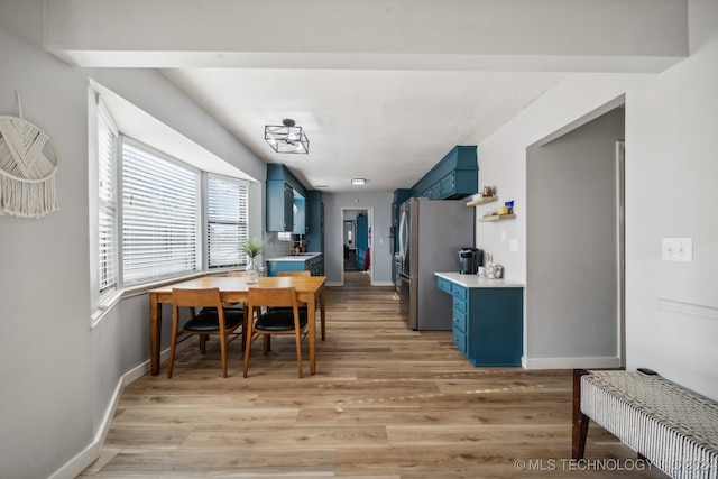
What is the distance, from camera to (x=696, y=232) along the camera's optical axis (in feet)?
4.59

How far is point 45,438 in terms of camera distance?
1.38 m

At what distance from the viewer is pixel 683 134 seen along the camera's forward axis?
1.44 m

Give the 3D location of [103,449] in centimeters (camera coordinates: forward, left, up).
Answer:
(173, 153, -126)

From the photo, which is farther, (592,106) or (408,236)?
(408,236)

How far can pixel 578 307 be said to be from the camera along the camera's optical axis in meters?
2.72

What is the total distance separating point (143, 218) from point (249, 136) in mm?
1533

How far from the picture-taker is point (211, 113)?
2.98 meters

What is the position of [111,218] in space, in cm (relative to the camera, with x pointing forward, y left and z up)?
(246, 212, 18)

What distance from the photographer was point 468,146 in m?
3.88

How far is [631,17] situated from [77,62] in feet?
9.26

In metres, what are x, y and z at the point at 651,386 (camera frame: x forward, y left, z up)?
(1.43, -1.45, -0.73)

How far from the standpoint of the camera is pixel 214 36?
4.60 ft

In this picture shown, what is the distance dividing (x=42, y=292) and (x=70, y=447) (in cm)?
84

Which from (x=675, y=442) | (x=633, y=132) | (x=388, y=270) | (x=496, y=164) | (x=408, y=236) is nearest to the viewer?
(x=675, y=442)

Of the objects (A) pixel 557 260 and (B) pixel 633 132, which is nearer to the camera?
(B) pixel 633 132

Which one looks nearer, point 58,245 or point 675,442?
point 675,442

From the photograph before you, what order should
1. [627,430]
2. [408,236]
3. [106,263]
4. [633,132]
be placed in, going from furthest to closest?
1. [408,236]
2. [106,263]
3. [633,132]
4. [627,430]

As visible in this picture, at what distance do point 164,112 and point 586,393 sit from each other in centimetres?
342

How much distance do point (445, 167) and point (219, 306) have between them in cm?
352

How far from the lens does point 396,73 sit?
2174mm

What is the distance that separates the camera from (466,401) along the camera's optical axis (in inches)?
86.9

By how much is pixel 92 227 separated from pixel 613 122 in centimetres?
423
